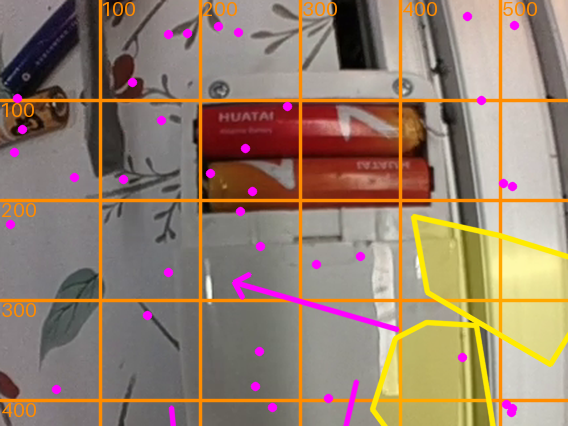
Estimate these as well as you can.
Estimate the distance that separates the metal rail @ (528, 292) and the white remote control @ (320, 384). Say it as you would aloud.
Five centimetres.
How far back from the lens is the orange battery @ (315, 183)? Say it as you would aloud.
Eight centimetres.
